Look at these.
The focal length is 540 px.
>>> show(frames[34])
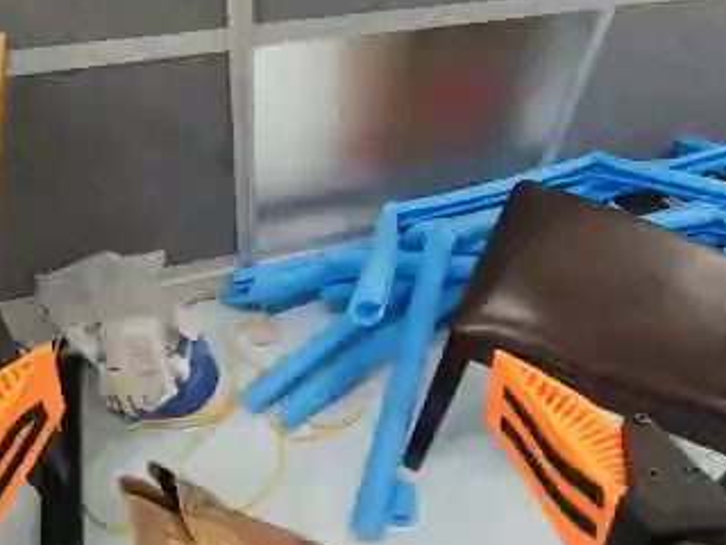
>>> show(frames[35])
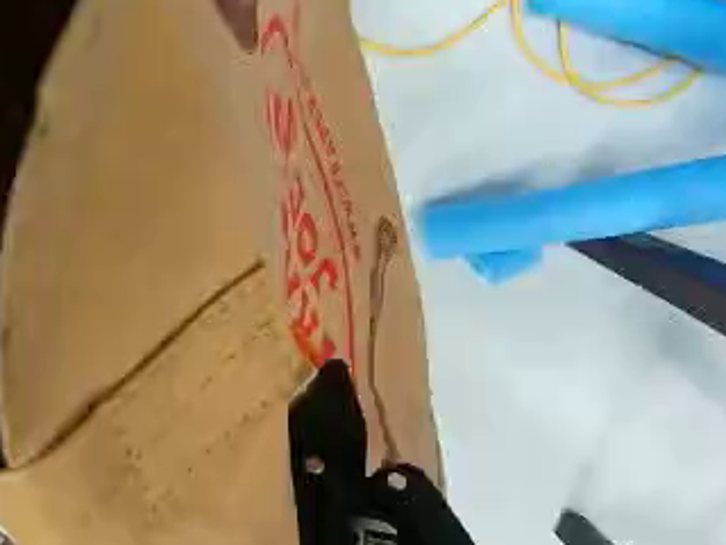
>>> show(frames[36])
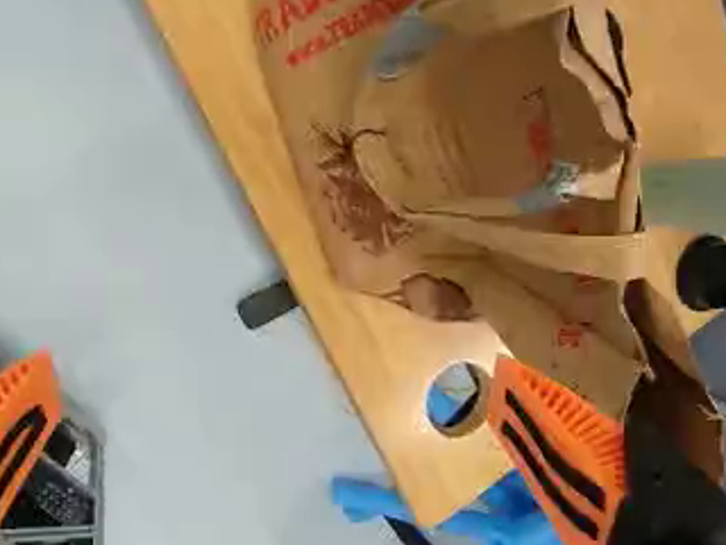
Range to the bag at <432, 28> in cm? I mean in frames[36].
29.0
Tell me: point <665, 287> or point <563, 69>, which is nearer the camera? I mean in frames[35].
point <665, 287>
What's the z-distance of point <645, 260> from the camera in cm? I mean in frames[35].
52.6
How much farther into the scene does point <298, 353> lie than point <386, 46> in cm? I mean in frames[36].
93.6
